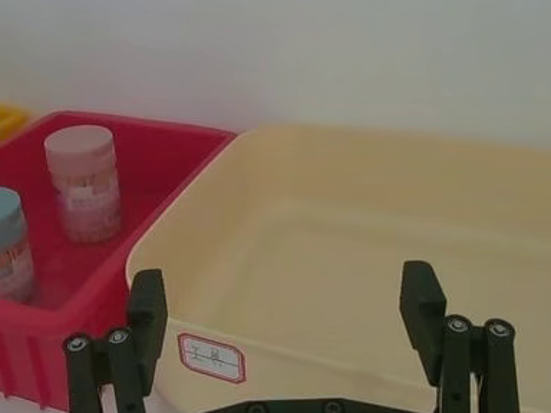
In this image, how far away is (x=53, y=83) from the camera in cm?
50.0

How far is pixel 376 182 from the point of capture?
457 millimetres

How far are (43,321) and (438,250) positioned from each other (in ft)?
0.948

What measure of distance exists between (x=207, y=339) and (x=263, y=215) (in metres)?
0.225

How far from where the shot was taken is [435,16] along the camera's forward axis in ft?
1.293

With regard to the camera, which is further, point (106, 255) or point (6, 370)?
point (106, 255)

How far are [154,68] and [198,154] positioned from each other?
8.3 centimetres

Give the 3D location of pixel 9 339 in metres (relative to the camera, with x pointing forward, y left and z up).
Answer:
(0.280, 0.132, -0.065)

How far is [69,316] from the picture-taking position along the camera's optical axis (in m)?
0.269

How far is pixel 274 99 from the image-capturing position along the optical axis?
1.494 ft

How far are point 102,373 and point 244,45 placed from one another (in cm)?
34.0

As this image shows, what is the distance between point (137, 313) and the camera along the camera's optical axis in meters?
0.156

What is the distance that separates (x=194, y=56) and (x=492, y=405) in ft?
1.251

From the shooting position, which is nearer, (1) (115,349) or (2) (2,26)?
(1) (115,349)

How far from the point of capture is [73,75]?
490 millimetres

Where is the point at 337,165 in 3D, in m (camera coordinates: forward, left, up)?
(0.460, -0.050, 0.034)

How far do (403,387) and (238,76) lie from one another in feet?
1.032

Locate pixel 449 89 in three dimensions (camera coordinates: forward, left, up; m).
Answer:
(0.417, -0.129, 0.087)

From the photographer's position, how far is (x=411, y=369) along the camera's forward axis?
0.337m

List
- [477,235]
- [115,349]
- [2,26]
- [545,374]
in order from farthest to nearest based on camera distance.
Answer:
1. [2,26]
2. [477,235]
3. [545,374]
4. [115,349]

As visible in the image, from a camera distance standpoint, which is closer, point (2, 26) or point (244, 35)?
point (244, 35)

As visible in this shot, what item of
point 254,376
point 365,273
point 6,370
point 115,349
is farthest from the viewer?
point 365,273

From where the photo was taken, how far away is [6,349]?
28.7 centimetres
